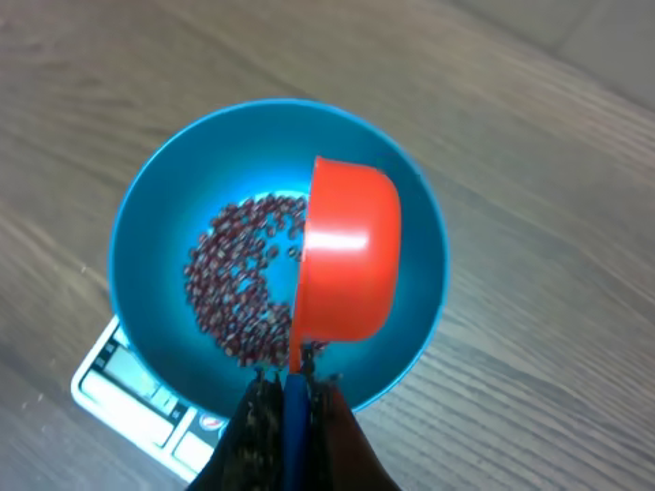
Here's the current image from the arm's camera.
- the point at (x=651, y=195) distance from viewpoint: 363 mm.
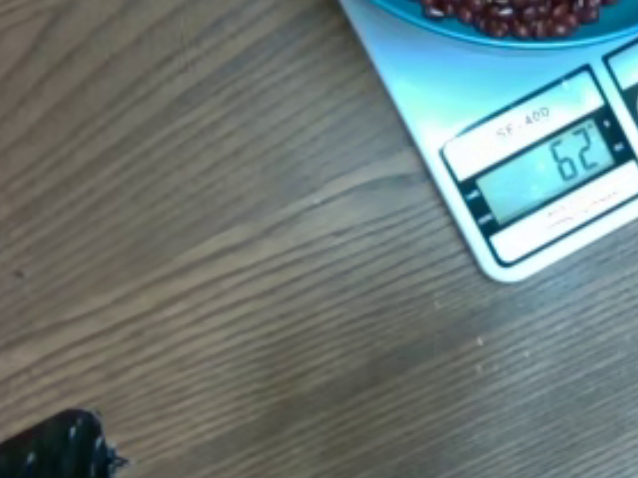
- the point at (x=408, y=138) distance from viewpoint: 306 mm.
